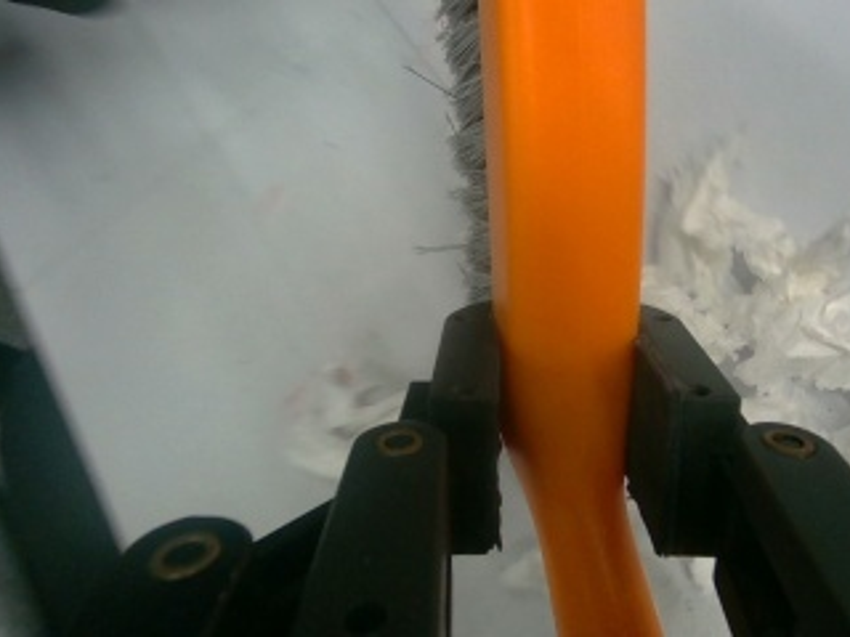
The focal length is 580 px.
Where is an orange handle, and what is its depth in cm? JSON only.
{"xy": [564, 46], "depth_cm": 7.9}
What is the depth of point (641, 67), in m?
0.083
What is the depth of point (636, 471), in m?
0.088
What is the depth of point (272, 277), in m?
0.224
